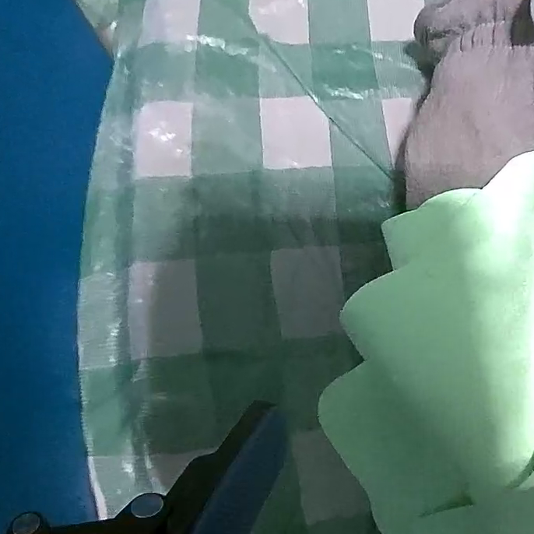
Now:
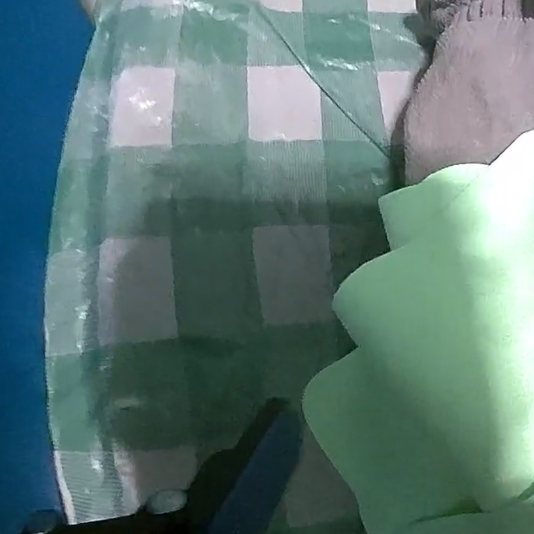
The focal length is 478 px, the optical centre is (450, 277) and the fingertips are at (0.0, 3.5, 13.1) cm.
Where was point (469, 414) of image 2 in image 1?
[463, 417]
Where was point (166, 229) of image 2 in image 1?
[190, 253]
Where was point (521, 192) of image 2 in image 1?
[509, 213]
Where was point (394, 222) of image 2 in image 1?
[395, 244]
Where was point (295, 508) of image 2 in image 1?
[310, 506]
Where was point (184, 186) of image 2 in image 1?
[205, 211]
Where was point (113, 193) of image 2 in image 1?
[139, 221]
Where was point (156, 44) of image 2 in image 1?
[173, 79]
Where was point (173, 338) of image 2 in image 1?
[199, 352]
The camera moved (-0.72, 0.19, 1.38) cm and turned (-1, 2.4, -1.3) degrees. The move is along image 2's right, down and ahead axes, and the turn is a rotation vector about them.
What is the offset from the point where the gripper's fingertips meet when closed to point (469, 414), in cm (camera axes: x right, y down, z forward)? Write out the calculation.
Match in image 1: (463, 417)
Lens distortion: small
Without the rotation = (463, 417) rotated by (1, -2.4, 1.3) degrees = (440, 408)
Parallax in x = 440 - 469 = -29 px
Pixels from centre = 440 - 450 = -10 px
Depth = (focal length * move right - pixels from centre * move ahead) / parallax = (478 * (-0.72) - (-10) * 1.38) / (-29) = (-344.16 - (-13.8)) / (-29) = -330.36 / (-29) = 11.4 cm
Right of the camera = (x - centre x) * depth / focal length = (469 - 450) * 11.4 / 478 = 0.5 cm
Down from the camera = (y - centre y) * depth / focal length = (414 - 277) * 11.4 / 478 = 3.3 cm
From the fingertips = (right, down, depth) - fingertips = (0.5, 3.3, 11.4) - (0.0, 3.5, 13.1) = (0.5, -0.2, -1.7) cm
Between the fingers? yes
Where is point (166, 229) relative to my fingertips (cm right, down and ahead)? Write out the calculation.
Match in image 1: (190, 253)
Lens distortion: too large to triangulate
Estimated depth: about 14.0 cm
Right of the camera: about -9.6 cm
Down from the camera: about -1.6 cm
From the fingertips = (right, down, depth) - fingertips = (-9.6, -1.6, 14.0) - (0.0, 3.5, 13.1) = (-9.6, -5.1, 0.9) cm
Between the fingers? no
